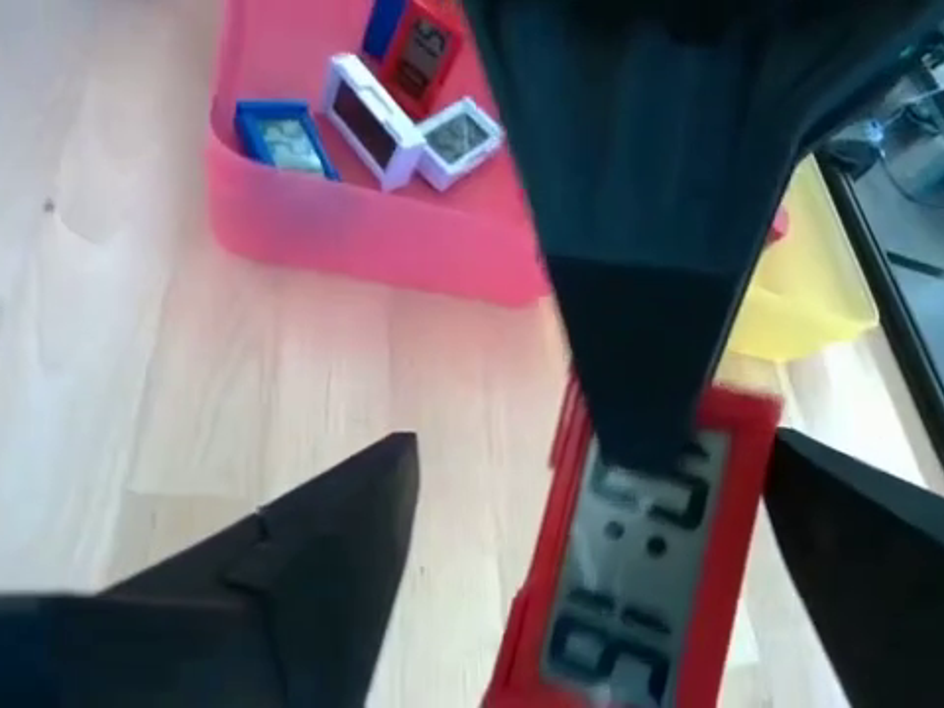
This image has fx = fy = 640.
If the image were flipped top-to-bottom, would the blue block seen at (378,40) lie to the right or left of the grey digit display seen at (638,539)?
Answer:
left
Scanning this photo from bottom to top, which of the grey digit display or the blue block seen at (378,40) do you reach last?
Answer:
the blue block
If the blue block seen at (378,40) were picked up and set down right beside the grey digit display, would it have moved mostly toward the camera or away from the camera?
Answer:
toward the camera
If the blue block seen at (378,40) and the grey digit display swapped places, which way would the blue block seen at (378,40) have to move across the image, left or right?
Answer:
right
